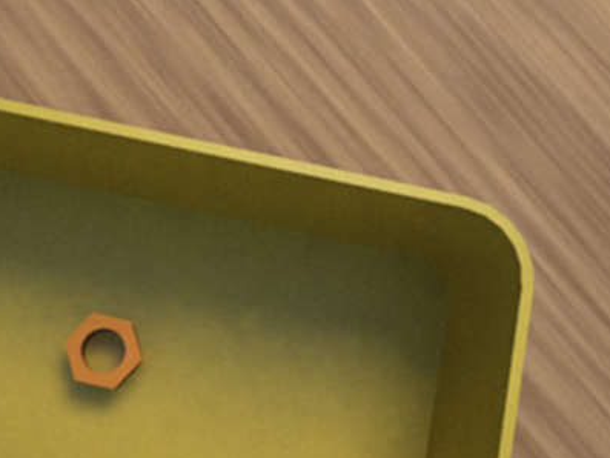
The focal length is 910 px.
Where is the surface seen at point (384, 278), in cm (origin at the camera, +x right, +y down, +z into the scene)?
(2.0, 1.3, 23.1)

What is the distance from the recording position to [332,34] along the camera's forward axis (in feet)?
0.806

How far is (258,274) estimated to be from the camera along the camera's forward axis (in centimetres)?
22.8

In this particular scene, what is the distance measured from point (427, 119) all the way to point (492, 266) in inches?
2.45

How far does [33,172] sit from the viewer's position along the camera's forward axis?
0.729 ft

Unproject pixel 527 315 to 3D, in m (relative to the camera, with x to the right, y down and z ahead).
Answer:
(0.043, 0.017, 0.177)

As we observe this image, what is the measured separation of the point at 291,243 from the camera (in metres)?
0.230

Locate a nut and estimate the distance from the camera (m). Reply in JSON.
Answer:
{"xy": [83, 338], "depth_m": 0.212}

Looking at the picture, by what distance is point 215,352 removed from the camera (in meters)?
0.223

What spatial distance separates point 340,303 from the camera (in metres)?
0.229

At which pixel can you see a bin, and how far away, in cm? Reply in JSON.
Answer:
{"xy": [159, 234], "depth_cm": 22.7}

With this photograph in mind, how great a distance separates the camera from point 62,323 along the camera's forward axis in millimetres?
220

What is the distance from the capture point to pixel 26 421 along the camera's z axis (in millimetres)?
215
